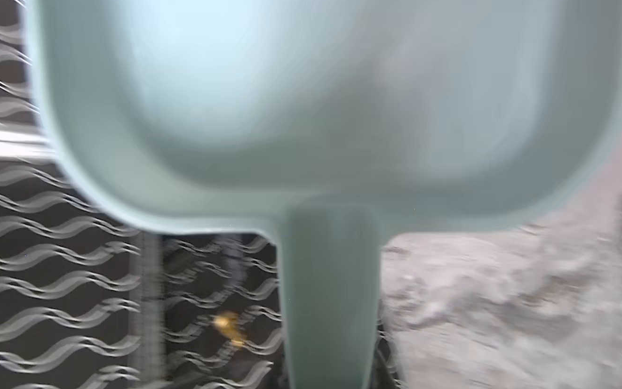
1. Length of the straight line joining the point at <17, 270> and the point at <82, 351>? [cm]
13.1 cm.
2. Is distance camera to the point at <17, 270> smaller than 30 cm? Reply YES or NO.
NO.
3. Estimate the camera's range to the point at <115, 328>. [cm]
45.1 cm.
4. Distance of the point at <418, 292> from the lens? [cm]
51.8 cm.
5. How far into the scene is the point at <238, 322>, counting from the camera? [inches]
20.8 in.
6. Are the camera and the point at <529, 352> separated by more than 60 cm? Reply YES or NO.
NO.
